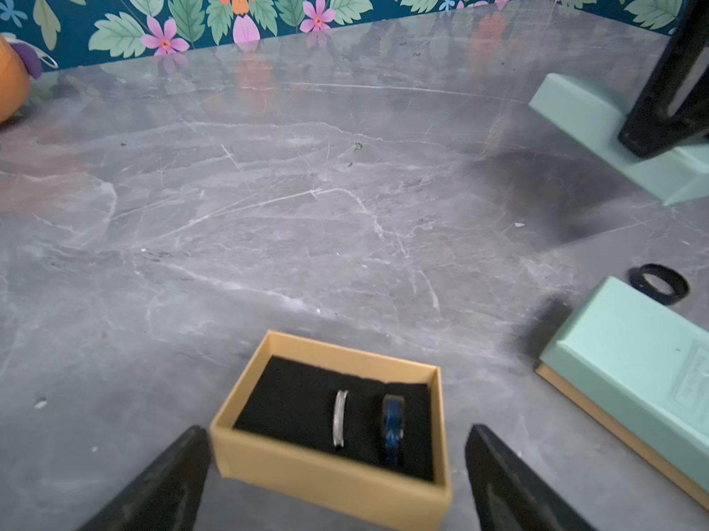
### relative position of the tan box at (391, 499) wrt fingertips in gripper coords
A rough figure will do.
16 mm right, 24 mm down, 4 mm back

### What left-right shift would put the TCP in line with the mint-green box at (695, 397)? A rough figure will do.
130 mm right

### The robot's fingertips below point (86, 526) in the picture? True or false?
false

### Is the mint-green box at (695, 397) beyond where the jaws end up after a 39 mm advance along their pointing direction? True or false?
false

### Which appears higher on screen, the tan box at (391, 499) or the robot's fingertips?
the robot's fingertips

